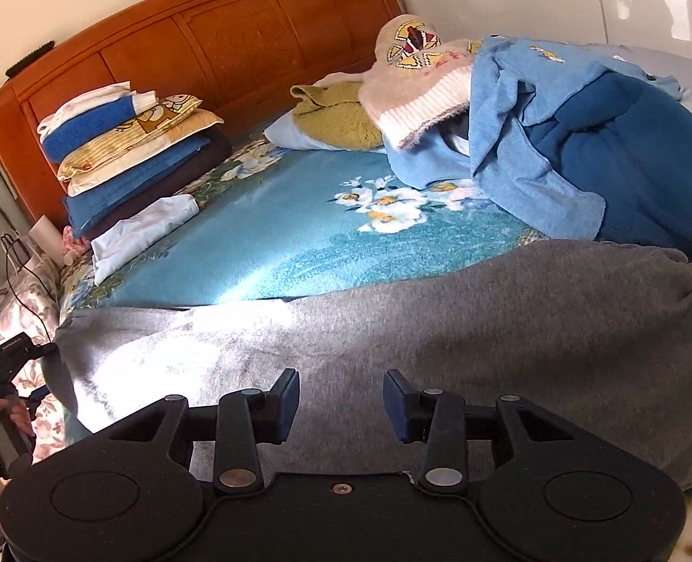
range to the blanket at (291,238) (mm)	438
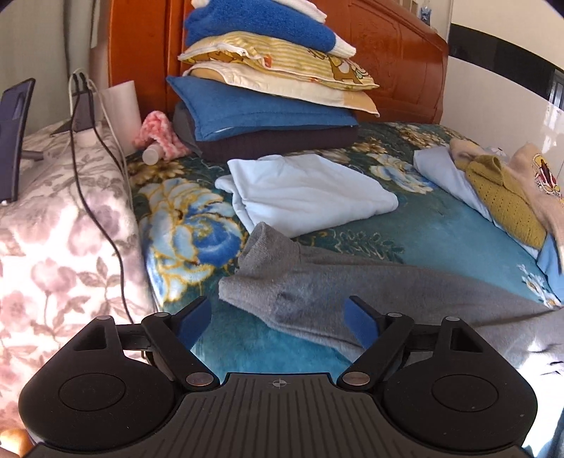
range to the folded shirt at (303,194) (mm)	360
